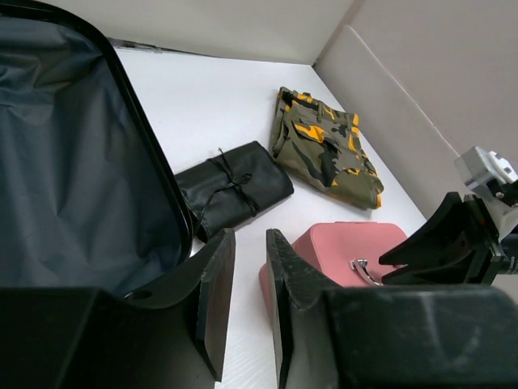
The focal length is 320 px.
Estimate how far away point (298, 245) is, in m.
0.405
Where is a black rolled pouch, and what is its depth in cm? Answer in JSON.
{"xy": [235, 190], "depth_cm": 52.1}
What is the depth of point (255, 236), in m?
0.523
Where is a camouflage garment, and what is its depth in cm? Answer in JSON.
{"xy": [324, 146], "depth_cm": 67.7}
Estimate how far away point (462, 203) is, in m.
0.317
